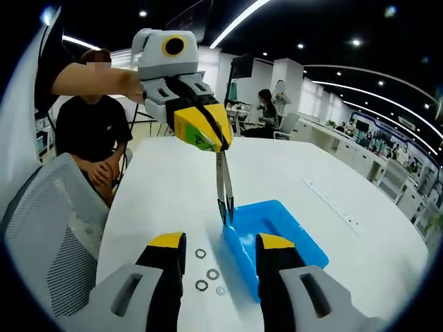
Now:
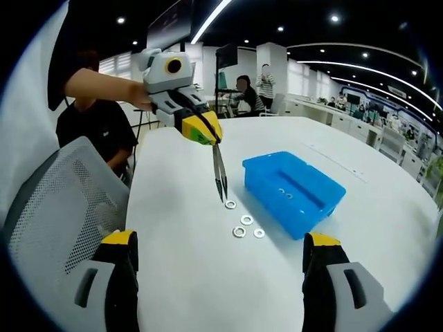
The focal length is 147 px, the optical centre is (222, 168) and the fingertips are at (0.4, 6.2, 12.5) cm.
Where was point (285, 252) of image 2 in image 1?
[243, 315]
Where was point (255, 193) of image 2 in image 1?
[230, 245]
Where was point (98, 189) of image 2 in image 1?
[78, 209]
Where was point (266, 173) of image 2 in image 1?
[248, 223]
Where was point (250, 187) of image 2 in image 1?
[227, 237]
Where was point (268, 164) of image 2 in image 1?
[253, 213]
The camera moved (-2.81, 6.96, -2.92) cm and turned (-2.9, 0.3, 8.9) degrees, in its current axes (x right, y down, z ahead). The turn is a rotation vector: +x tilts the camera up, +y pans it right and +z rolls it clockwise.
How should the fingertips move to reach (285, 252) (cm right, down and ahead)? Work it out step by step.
Same point in image 1: (243, 315)
Lens distortion: too large to triangulate
Estimated depth ≈ 15.8 cm
Right of the camera ≈ 8.4 cm
Down from the camera ≈ 11.1 cm
Offset = (right, down, depth) − fingertips = (8.4, 11.1, 15.8) − (0.4, 6.2, 12.5) = (8.0, 4.9, 3.3) cm
If I closed now, would that point be between the fingertips? no
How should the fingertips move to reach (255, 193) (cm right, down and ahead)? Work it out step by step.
Same point in image 1: (230, 245)
Lens distortion: too large to triangulate
Estimated depth ≈ 25.5 cm
Right of the camera ≈ 5.9 cm
Down from the camera ≈ 4.4 cm
Offset = (right, down, depth) − fingertips = (5.9, 4.4, 25.5) − (0.4, 6.2, 12.5) = (5.5, -1.8, 13.0) cm
If I closed now, would that point be between the fingertips? no
